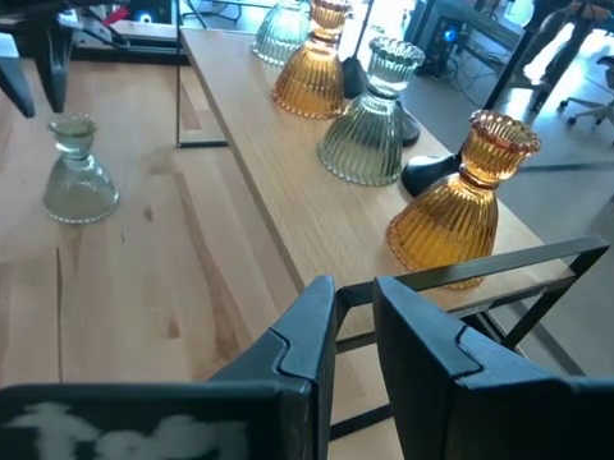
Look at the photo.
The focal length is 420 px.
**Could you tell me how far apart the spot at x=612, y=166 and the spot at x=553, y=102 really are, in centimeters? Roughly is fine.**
89

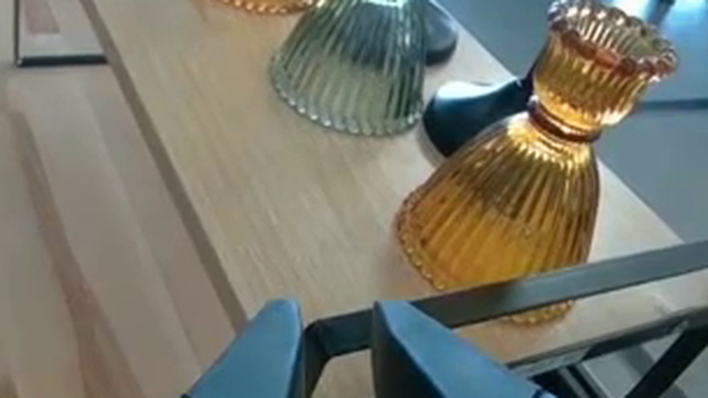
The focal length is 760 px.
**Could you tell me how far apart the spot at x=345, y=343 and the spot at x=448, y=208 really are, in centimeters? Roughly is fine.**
9

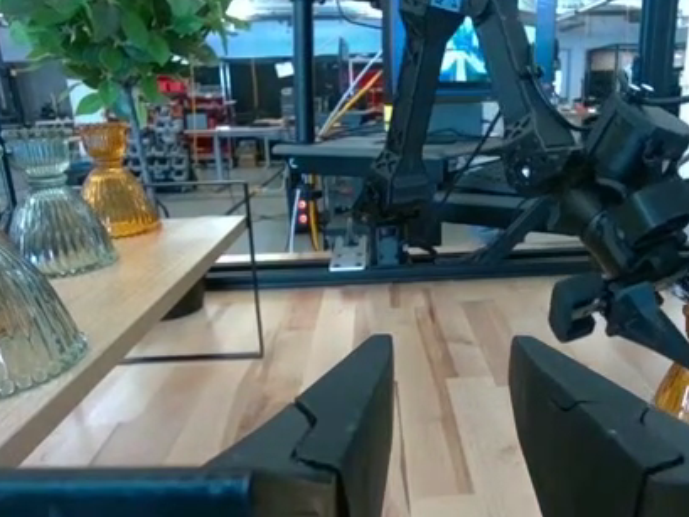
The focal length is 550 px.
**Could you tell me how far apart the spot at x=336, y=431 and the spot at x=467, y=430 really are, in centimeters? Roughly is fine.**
39

